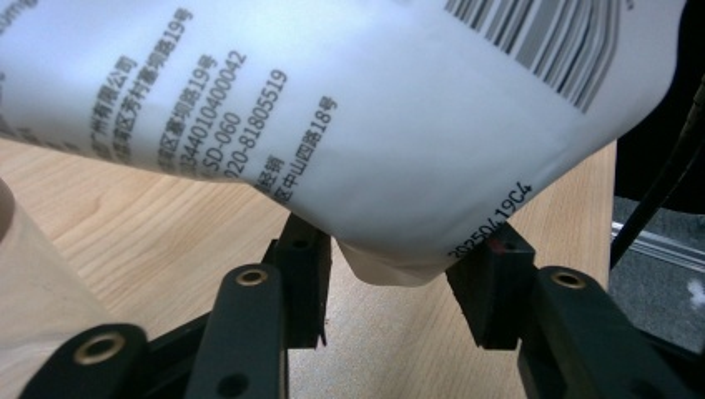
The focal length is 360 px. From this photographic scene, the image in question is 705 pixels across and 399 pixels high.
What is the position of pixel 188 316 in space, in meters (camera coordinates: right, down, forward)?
(-0.068, 0.049, 0.150)

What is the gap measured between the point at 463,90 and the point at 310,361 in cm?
11.6

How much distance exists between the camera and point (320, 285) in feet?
0.251

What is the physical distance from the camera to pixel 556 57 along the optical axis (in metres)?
0.056

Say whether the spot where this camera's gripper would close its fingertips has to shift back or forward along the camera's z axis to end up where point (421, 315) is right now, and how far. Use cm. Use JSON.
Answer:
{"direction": "forward", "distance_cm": 3.7}

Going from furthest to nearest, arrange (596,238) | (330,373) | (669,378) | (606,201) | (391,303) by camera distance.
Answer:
(606,201)
(596,238)
(391,303)
(330,373)
(669,378)

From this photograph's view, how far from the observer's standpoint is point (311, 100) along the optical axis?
53 millimetres

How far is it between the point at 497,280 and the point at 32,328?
0.598 feet

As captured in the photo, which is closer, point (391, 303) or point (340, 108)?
point (340, 108)

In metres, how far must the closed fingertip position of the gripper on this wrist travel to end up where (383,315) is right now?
0.056

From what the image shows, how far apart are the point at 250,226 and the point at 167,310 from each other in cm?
5.7

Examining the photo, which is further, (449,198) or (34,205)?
(34,205)

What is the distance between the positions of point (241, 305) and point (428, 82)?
0.048 meters

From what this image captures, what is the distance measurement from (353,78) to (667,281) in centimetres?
113.8

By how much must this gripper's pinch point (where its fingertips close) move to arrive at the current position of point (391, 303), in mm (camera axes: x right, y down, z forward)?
(7, 38, 41)

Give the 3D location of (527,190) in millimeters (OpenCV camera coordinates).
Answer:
(31, -2, 64)

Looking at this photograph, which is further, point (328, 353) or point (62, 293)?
point (62, 293)

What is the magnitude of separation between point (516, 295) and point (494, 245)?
0.011m

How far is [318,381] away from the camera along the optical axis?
129mm

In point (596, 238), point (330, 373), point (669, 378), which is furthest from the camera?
point (596, 238)

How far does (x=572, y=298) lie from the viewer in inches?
2.44

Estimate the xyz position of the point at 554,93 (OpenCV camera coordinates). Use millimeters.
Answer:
(33, -17, 58)

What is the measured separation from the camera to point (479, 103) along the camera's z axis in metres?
0.057

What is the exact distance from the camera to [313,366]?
13.3 centimetres

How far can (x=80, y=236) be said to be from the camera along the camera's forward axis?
7.43 inches

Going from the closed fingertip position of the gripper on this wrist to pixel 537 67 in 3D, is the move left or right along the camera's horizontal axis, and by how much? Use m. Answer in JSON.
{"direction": "right", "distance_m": 0.019}

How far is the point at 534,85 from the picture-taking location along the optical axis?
5.7 cm
